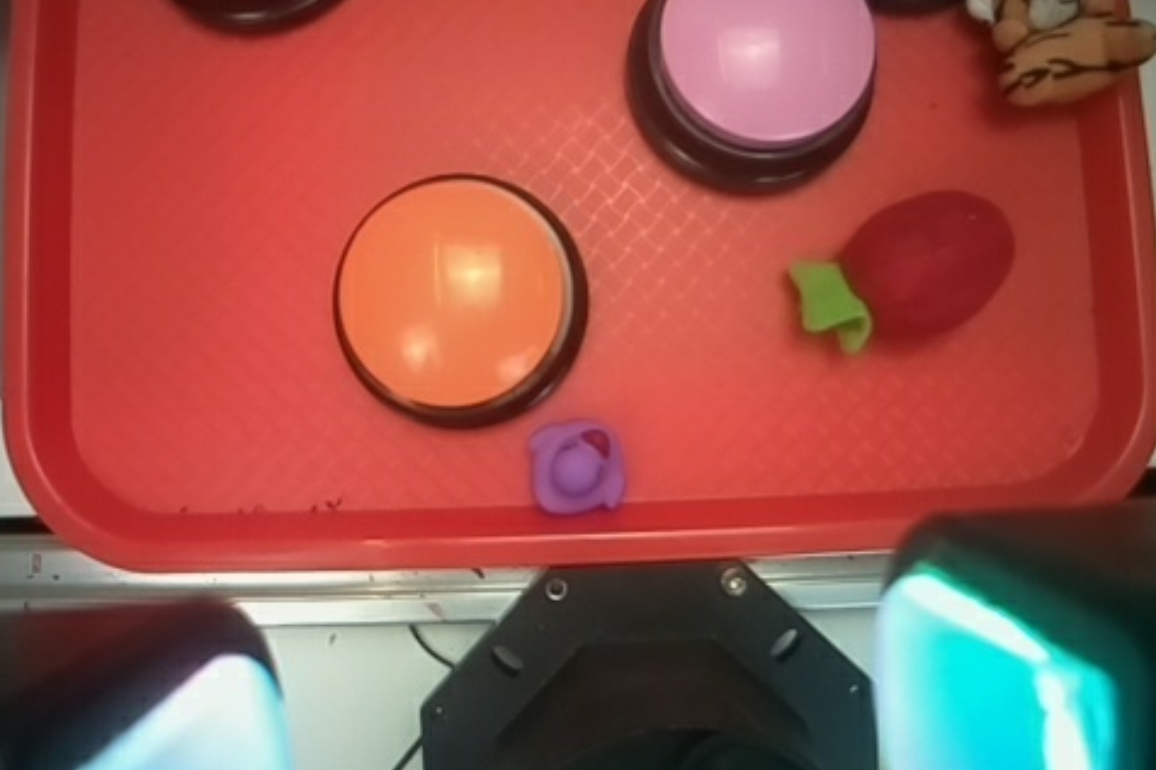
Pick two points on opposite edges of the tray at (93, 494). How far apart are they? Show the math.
Real size ≈ 40.8 cm
Opposite edges: (8, 168), (1147, 168)
Size in pixels = 1147 - 8 = 1139 px
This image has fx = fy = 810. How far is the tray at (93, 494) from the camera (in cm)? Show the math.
Depth = focal length · real size / size in pixels = 810 · 40.8 / 1139 = 29.0 cm
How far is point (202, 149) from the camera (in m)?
0.287
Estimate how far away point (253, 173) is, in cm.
28.6
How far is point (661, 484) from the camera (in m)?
0.284
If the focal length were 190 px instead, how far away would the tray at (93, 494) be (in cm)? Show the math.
Depth = focal length · real size / size in pixels = 190 · 40.8 / 1139 = 6.8 cm
